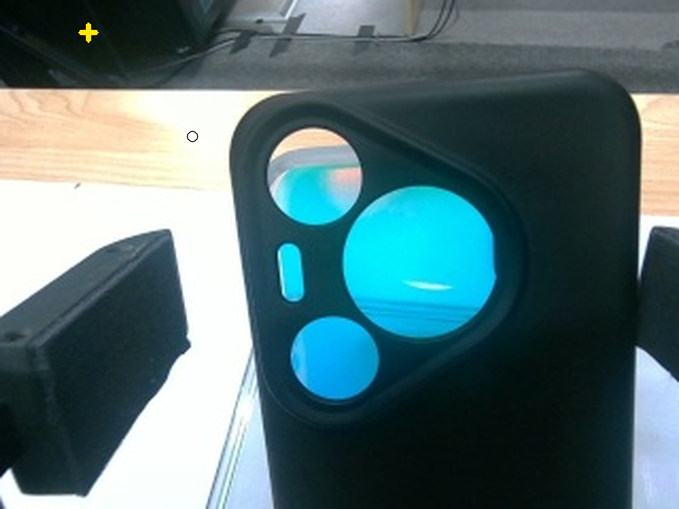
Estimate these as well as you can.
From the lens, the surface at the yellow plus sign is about 123.2 cm away.
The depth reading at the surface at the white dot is 30.4 cm.
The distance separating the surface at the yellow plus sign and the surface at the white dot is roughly 118.7 cm.
